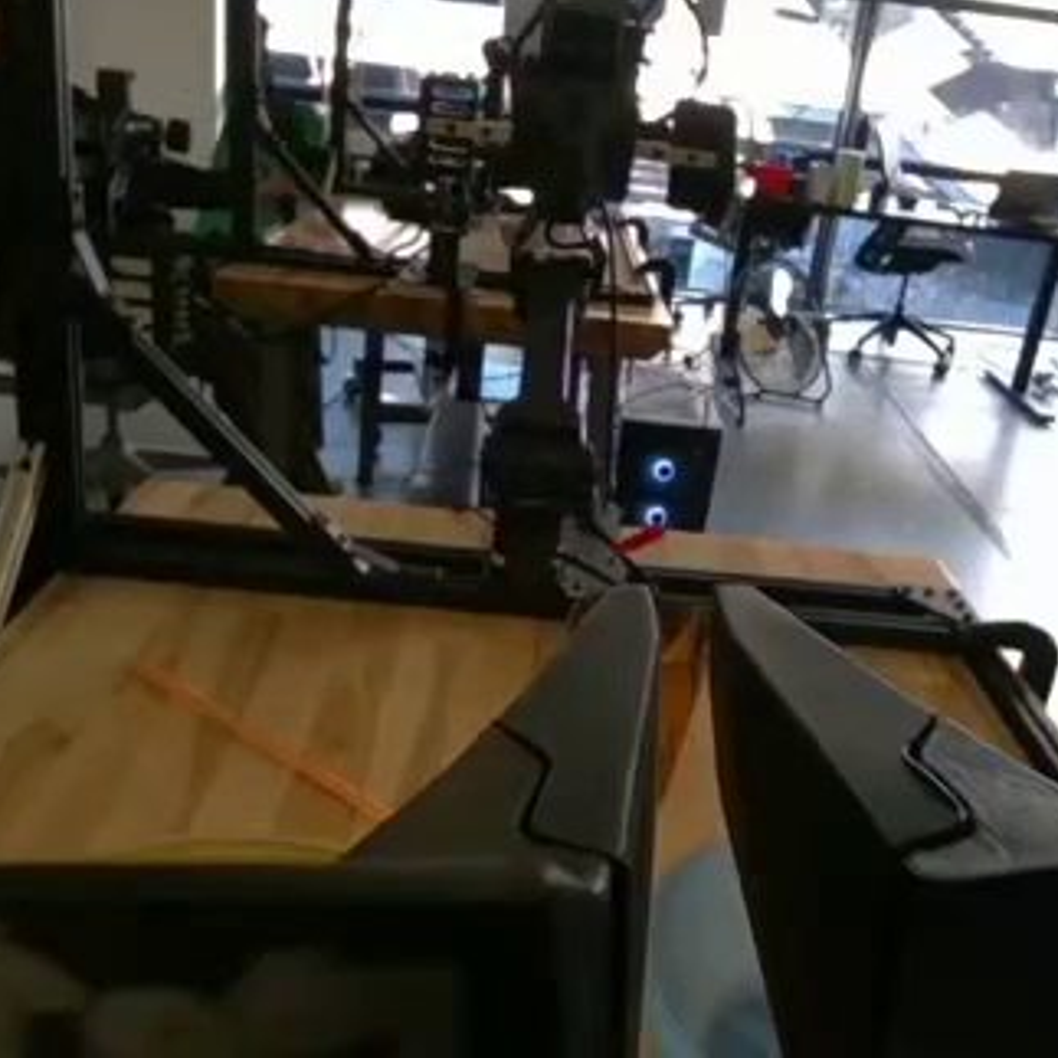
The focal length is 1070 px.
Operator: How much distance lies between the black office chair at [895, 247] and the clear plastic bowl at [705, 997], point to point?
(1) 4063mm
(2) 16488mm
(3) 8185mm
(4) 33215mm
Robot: 1
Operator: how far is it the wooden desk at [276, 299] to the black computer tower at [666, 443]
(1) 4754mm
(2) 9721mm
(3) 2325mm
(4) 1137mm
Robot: 4
